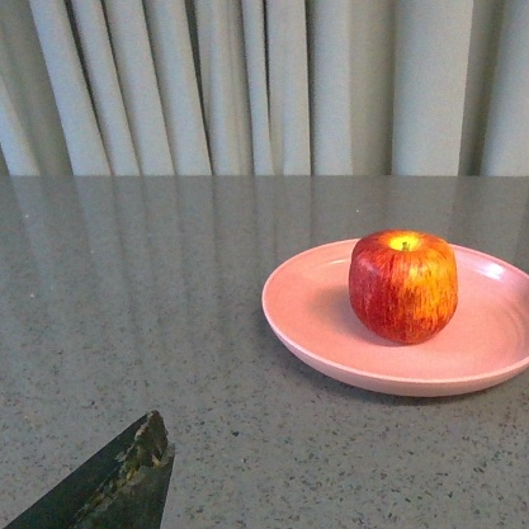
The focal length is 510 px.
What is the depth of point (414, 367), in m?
0.316
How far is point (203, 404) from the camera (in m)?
0.291
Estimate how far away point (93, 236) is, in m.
0.526
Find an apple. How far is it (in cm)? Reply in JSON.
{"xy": [401, 286], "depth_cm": 30.0}
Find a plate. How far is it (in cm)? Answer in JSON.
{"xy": [502, 335], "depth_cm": 34.1}
